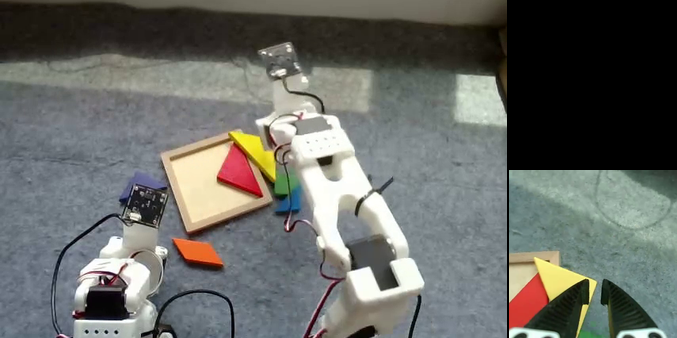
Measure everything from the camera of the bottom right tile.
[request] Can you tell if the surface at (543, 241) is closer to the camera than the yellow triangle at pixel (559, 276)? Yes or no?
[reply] no
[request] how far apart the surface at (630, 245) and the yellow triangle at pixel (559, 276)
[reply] approx. 0.08 meters
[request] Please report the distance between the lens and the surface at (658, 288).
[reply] approx. 0.17 meters
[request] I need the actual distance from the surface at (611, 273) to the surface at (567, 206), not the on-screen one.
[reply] approx. 0.09 meters
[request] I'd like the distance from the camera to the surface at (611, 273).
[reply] approx. 0.17 meters
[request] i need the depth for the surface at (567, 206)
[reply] approx. 0.19 meters
